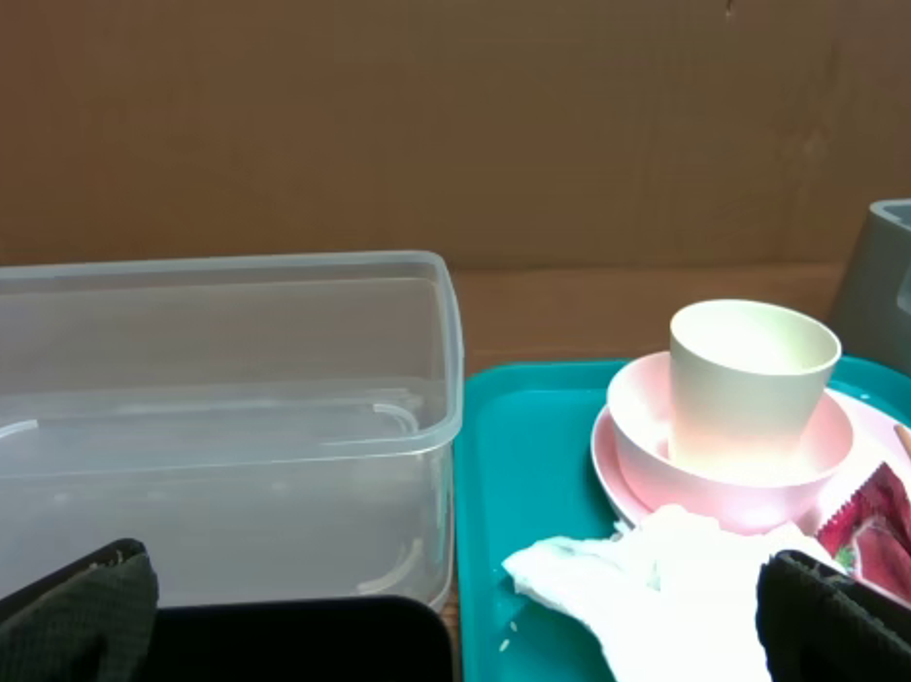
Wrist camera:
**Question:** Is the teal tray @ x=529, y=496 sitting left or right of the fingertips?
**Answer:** right

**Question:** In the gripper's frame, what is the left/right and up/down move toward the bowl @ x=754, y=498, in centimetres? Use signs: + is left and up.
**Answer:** [-13, -11]

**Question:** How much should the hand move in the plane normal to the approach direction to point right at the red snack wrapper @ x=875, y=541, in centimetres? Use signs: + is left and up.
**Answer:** [-18, -12]

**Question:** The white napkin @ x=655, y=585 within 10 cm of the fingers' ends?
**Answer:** no

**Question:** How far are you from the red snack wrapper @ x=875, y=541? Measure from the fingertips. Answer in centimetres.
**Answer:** 25

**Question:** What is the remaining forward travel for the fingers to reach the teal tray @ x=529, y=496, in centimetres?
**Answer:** 20

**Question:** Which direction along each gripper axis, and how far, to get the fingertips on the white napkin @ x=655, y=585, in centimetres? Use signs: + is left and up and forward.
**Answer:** [-8, -13, 12]

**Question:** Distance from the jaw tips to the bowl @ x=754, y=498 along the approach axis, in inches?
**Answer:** 6

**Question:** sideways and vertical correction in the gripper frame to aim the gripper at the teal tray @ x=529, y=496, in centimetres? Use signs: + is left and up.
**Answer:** [-4, -15]

